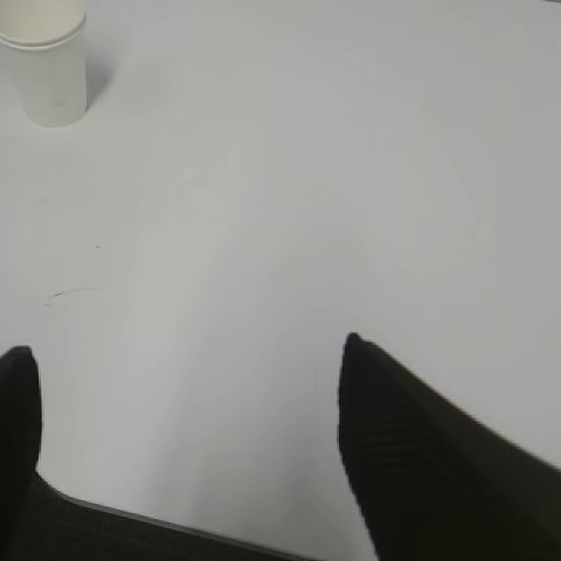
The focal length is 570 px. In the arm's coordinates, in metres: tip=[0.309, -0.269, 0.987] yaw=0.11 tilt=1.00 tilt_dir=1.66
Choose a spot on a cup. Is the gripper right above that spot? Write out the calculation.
Cup: pixel (43, 60)
Going straight down, the gripper lands at: (168, 532)
Error right in the image: about -0.094 m
Error up in the image: about 0.307 m
Image right, in the arm's axes = (cos(yaw), sin(yaw)) = (cos(0.11), sin(0.11)) = (0.994, 0.110)
Image up, in the arm's axes = (-sin(yaw), cos(yaw)) = (-0.110, 0.994)
Move = error right * image right + error up * image up = -0.094 * (0.994, 0.110) + 0.307 * (-0.110, 0.994) = (-0.127, 0.295) m
Goal = tip + move = (0.309, -0.269) + (-0.127, 0.295) = (0.182, 0.026) m
Distance to move = sqrt((-0.127)^2 + 0.295^2) = 0.321 m
Lined up (within 0.02 m)? 0.321 >= 0.02, so no
